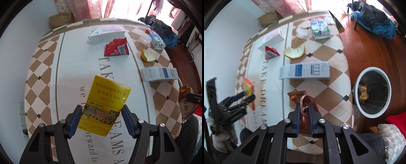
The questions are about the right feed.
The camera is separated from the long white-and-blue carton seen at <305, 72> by 6.5 in.
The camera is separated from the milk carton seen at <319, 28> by 6.7 in.
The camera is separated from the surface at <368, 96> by 16.8 in.
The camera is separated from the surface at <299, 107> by 4.2 in.
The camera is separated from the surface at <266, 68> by 10.0 in.
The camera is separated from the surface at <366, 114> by 10.1 in.
